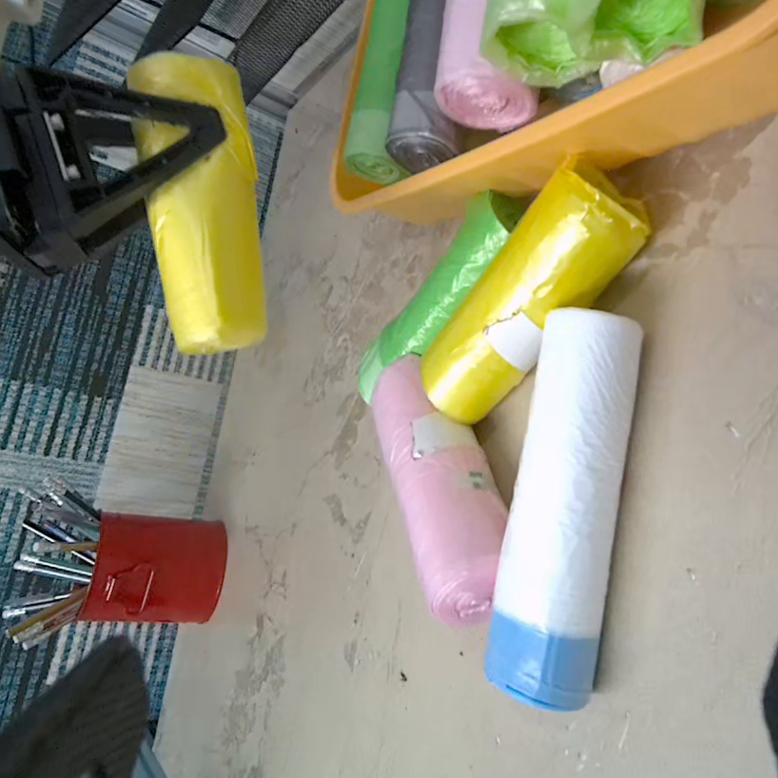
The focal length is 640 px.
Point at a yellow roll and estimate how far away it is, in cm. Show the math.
Location: (205, 211)
Edges: (148, 209), (255, 192)
Size in pixels = sqrt((255 - 148)**2 + (209 - 192)**2) = 108 px
True size ~ 4.9 cm
Depth = focal length * true size / size in pixels = 640 * 4.9 / 108 = 29.0 cm
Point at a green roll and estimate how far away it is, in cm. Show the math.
Location: (491, 216)
Edges: (364, 400), (505, 196)
Size in pixels = sqrt((505 - 364)**2 + (400 - 196)**2) = 248 px
True size ~ 14.1 cm
Depth = focal length * true size / size in pixels = 640 * 14.1 / 248 = 36.4 cm
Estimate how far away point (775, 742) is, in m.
0.091
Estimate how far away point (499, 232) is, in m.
0.341
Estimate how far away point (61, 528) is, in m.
0.573
